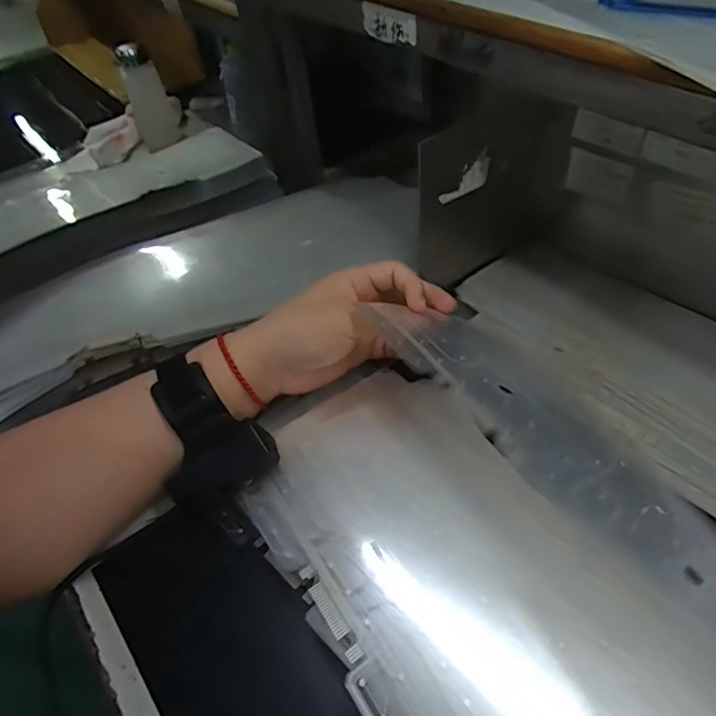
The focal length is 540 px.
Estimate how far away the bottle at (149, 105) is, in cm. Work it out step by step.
Opposite edges: (133, 43), (164, 148)
Real size ≈ 16.0 cm
Size in pixels = √((164 - 133)² + (148 - 43)²) = 109 px
Distance = focal length · real size / size in pixels = 540 · 16.0 / 109 = 79.3 cm
